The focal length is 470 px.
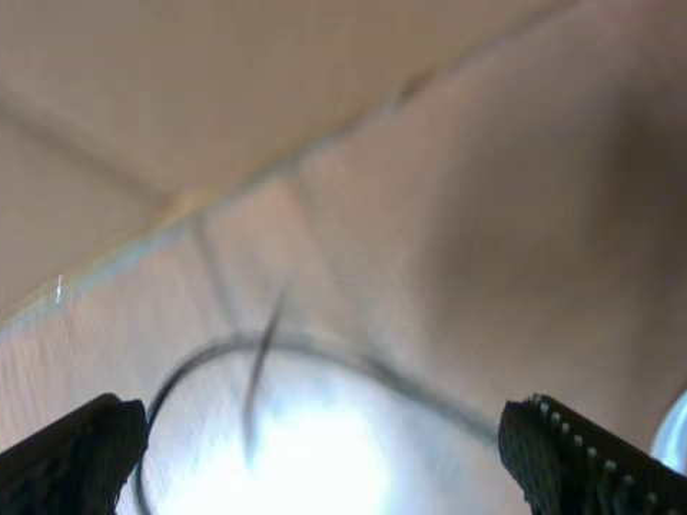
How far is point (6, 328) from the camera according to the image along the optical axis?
303mm

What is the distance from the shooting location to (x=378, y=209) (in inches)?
10.58

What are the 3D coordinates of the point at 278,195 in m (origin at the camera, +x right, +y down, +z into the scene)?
(-0.040, -0.038, 0.282)

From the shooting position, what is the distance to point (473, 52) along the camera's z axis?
275 mm

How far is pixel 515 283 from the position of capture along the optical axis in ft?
0.813

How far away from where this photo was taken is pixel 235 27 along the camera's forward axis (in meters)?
0.308

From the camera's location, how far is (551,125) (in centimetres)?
25.9

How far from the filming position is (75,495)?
3.09 inches

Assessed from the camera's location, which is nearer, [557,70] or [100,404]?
[100,404]

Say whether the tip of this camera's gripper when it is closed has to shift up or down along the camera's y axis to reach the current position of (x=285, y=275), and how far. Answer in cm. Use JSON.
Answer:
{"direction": "up", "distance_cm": 2.3}

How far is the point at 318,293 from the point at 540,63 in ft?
0.596

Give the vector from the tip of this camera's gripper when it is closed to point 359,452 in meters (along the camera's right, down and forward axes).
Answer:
(0.013, 0.070, 0.152)

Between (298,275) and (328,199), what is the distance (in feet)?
0.158

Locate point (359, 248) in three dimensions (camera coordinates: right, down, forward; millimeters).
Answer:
(9, -5, 267)

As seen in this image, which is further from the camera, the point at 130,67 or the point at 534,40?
the point at 130,67

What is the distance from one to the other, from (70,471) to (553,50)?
0.967ft

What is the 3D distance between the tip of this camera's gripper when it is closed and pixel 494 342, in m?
0.171

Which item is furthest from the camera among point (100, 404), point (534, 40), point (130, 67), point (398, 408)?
point (130, 67)

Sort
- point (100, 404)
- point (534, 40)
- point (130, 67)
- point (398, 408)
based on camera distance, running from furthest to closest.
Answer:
point (130, 67) → point (534, 40) → point (398, 408) → point (100, 404)

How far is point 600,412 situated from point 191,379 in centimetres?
22.0

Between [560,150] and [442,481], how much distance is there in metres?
0.185

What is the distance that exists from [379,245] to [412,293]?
0.033 meters

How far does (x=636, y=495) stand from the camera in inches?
2.53

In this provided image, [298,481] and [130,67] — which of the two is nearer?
[298,481]

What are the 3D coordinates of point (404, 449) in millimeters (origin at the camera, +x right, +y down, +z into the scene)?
(31, 101, 243)

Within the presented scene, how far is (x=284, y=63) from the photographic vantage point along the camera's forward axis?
0.972 feet

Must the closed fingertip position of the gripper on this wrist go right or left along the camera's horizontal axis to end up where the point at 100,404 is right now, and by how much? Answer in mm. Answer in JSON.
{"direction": "left", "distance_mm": 41}
